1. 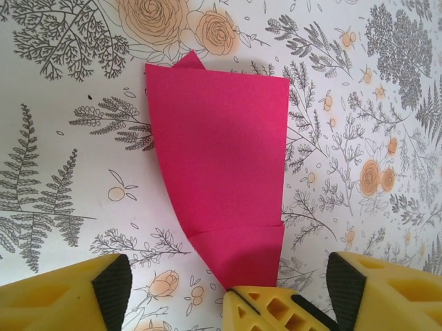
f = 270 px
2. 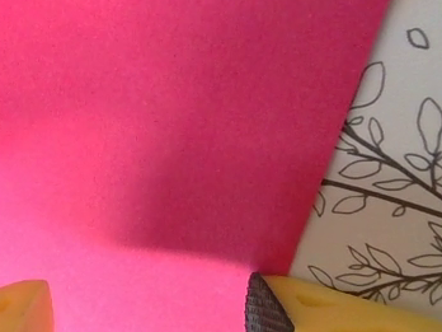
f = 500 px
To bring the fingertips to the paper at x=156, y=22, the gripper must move 0.001 m right, 0.049 m up and 0.014 m forward.
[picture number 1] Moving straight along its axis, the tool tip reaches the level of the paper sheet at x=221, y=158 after 0.087 m.
